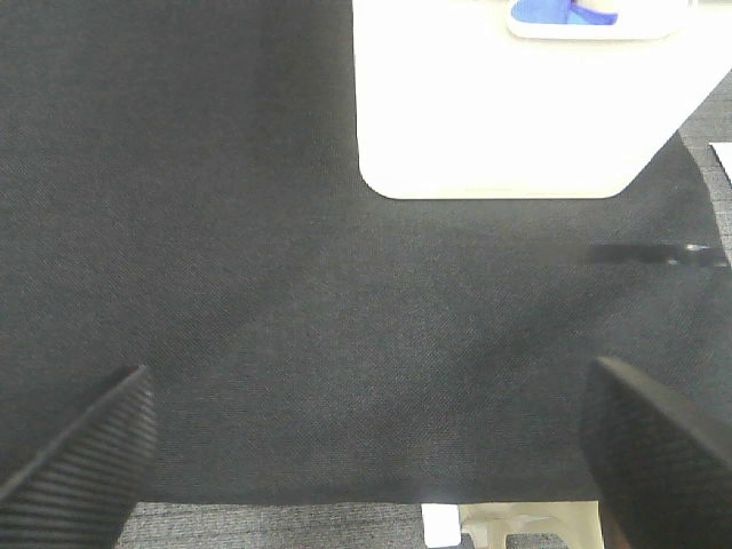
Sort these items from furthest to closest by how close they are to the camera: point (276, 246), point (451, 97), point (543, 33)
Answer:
point (276, 246)
point (451, 97)
point (543, 33)

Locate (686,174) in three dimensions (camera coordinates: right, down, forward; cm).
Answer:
(25.6, -6.4, 46.2)

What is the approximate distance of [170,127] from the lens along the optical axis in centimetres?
45.9

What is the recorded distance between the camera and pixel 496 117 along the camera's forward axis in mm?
341

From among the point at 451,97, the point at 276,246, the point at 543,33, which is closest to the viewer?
the point at 543,33

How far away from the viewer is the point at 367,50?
0.956 feet

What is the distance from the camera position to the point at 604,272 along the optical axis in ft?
1.357

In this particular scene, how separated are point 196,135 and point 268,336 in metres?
0.183

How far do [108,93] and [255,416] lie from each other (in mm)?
299

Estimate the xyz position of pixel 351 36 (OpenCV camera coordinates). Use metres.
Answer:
(-0.013, -0.200, 0.525)

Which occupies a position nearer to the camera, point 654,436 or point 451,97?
point 654,436

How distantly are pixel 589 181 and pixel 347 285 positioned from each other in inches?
7.45

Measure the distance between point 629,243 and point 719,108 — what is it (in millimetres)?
187

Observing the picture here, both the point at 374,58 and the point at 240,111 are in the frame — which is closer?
the point at 374,58

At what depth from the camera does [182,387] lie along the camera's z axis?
35.5 cm

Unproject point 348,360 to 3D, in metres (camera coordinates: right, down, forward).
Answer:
(-0.012, 0.069, 0.370)

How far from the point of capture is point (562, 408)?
36.2cm

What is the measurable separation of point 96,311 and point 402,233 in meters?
0.214

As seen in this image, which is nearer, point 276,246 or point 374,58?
point 374,58

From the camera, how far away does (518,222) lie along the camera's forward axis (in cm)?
43.2

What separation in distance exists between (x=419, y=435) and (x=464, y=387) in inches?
1.70

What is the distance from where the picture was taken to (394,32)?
28.2 centimetres

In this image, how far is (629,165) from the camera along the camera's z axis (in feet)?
1.286
